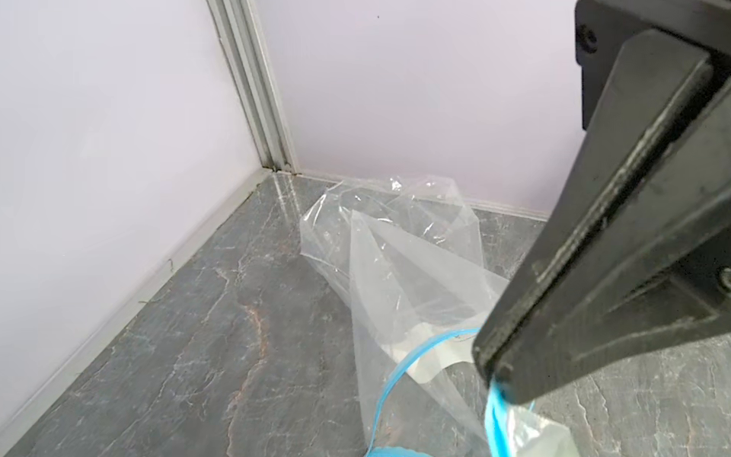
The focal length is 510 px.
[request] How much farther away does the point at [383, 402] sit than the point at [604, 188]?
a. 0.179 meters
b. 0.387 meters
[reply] b. 0.387 meters
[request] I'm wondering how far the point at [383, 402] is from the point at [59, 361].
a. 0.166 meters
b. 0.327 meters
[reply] b. 0.327 meters
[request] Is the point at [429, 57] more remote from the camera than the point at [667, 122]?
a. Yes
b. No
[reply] a. Yes
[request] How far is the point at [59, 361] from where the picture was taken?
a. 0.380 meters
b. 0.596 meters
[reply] b. 0.596 meters
